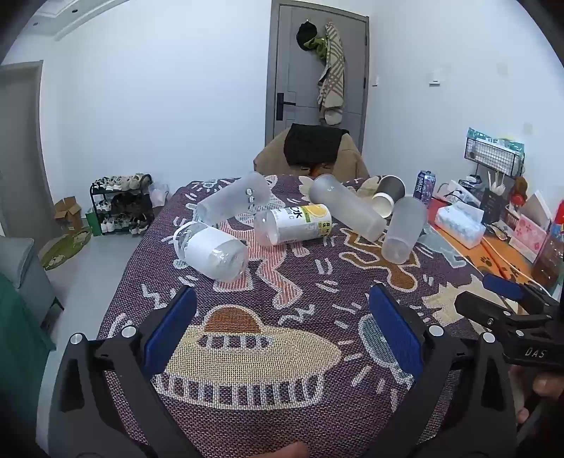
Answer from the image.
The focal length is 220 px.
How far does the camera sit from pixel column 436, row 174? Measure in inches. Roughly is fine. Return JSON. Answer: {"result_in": 40}
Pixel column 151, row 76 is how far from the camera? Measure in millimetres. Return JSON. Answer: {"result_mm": 1230}
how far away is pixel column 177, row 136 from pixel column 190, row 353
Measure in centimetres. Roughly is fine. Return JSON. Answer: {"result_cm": 180}
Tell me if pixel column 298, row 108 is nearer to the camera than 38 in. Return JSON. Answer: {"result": false}
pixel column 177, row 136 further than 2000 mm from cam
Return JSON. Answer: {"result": false}
